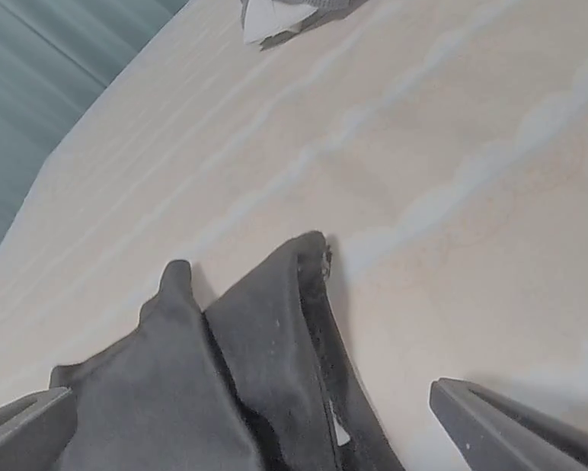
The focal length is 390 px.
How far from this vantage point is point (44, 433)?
74 mm

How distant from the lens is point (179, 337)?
0.622 feet

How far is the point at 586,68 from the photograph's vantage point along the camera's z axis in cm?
12.7

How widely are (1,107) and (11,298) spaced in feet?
4.97

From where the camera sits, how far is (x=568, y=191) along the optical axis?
114mm

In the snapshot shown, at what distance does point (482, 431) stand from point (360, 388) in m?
0.06

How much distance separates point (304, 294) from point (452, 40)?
0.486ft

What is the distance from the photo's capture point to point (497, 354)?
0.11 m

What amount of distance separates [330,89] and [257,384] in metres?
0.17

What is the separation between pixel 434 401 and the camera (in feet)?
0.33

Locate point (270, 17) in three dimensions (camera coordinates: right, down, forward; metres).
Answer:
(-0.017, -0.183, 0.305)

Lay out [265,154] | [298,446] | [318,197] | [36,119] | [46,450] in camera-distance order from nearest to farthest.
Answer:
1. [46,450]
2. [298,446]
3. [318,197]
4. [265,154]
5. [36,119]

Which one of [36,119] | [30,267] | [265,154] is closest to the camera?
[265,154]

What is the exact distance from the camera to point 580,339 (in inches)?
3.69

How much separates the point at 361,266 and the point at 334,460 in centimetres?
7.1

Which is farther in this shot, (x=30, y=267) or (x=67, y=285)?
(x=30, y=267)

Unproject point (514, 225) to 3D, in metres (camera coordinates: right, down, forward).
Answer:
(0.072, -0.002, 0.122)

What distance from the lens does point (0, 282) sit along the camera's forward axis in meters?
0.72

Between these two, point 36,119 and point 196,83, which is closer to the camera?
point 196,83

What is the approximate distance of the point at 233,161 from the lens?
27.0 centimetres

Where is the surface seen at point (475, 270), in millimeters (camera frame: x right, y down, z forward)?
(59, 12, 125)

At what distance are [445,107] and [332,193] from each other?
0.07m

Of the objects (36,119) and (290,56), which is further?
(36,119)
